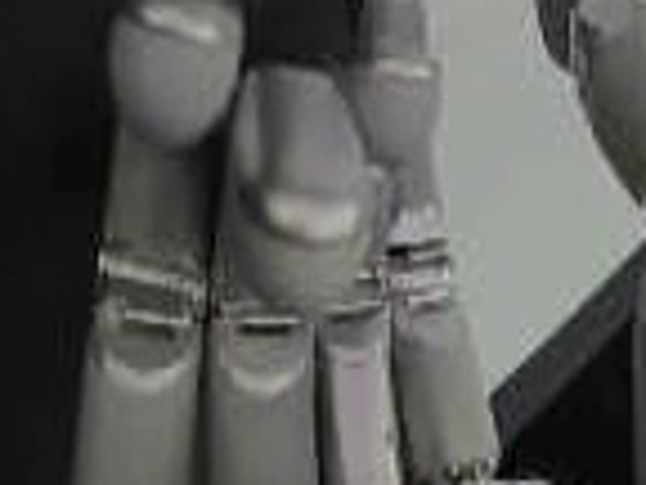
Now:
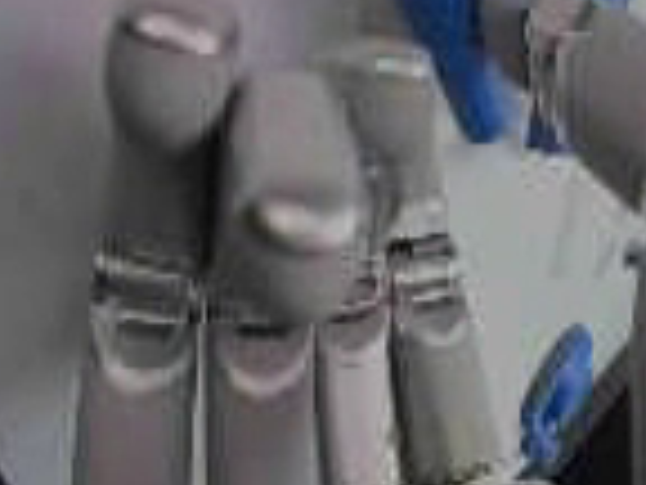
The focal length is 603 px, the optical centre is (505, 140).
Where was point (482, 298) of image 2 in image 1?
out of view
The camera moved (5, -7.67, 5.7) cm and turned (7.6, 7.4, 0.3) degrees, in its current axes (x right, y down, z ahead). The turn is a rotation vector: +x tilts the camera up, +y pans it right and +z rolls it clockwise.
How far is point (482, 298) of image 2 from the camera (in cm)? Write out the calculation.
Match in image 1: out of view, so can't triangulate
Depth ≈ 22.5 cm
